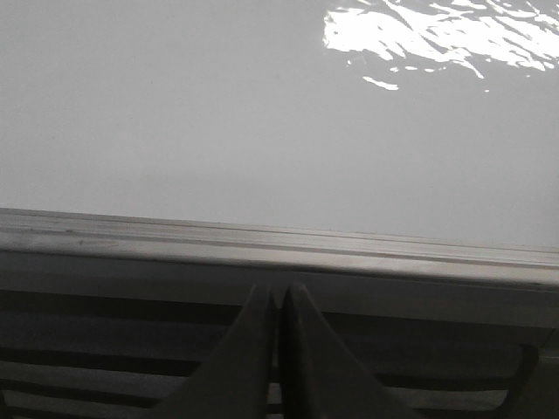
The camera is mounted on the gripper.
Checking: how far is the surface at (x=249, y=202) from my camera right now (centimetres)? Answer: 20.4 cm
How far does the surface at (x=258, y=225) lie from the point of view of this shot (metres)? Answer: 0.205 m
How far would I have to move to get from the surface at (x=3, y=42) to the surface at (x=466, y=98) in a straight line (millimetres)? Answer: 224 mm
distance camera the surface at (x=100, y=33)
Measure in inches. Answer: 8.2 in
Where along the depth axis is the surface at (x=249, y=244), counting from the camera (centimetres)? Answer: 19.6 cm
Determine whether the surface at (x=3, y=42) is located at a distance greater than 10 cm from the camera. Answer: yes
